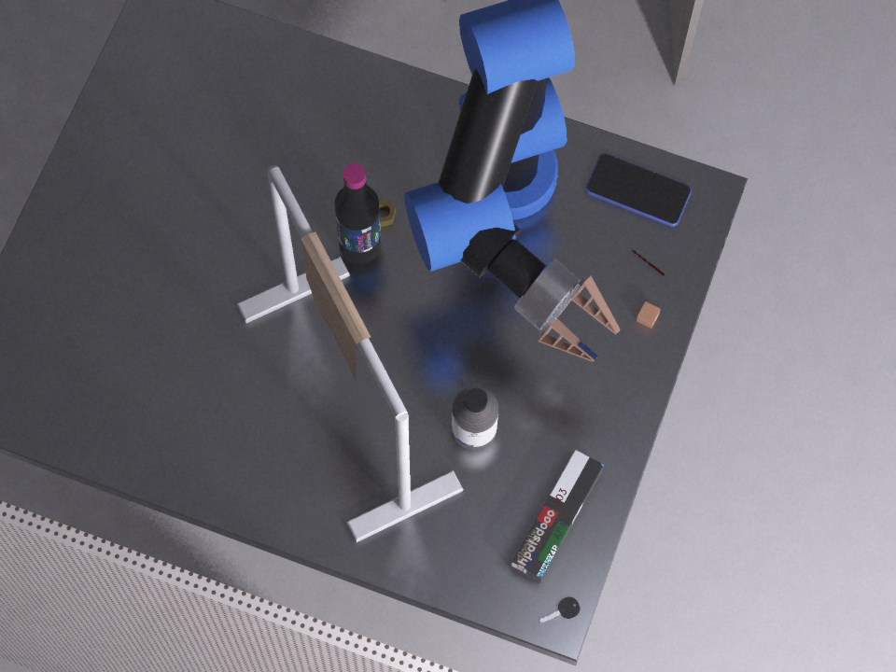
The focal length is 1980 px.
From the viewpoint of this photo, the key at pixel <565, 609> is 2.62 m away.
The bottle at pixel <474, 418> is at a depth of 2.61 m.
The nut at pixel <390, 209> appears at a camera distance of 2.81 m.
A string stretched from the phone at pixel <638, 189> to the bottle at pixel <474, 418> would measure 0.46 m.
As far as I can tell, the phone at pixel <638, 189> is 2.83 m from the camera.
Looking through the camera, the point at <679, 182> is about 2.84 m away.
